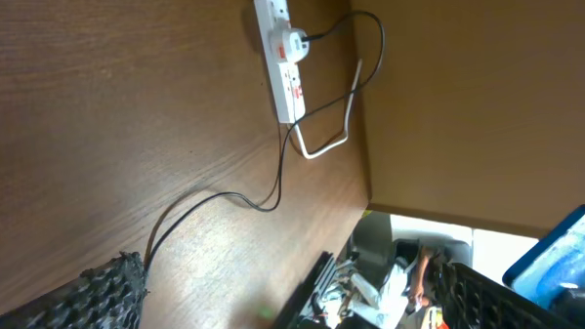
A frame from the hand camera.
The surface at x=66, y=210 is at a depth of 287mm.
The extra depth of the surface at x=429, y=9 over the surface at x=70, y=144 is 421mm.
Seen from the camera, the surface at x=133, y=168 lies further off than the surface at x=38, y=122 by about 71mm.
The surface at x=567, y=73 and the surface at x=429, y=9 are 309mm apart.
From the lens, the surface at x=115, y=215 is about 324mm away.
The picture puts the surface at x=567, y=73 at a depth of 621mm.
